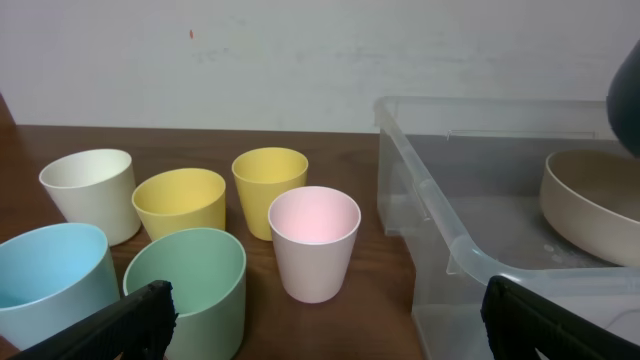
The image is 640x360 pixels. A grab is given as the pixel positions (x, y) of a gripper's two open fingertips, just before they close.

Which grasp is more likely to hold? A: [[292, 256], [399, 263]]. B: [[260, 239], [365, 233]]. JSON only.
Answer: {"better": "B", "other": "blocked"}

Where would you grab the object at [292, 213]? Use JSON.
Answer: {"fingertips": [[260, 235], [366, 237]]}

